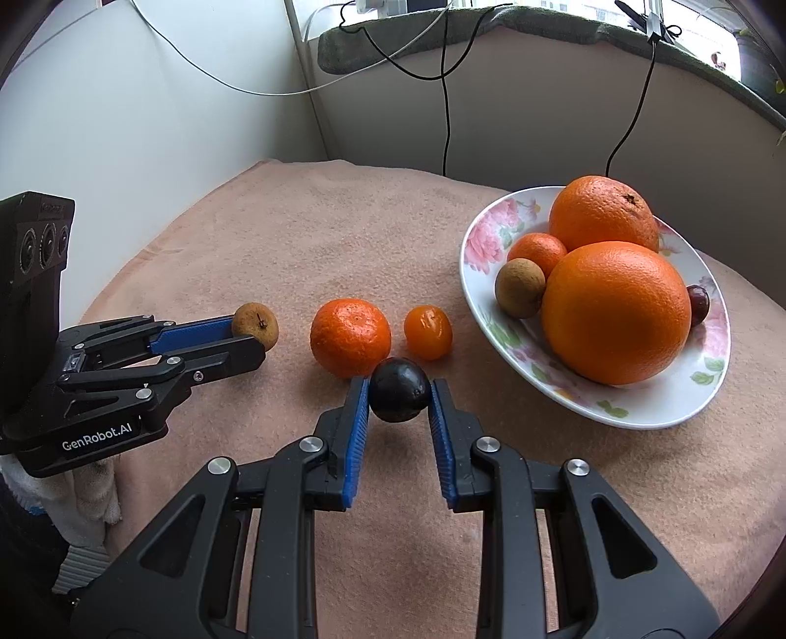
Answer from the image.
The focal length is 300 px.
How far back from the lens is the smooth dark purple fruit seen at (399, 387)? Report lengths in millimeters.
109 mm.

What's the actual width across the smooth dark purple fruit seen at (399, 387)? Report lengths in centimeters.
2.4 cm.

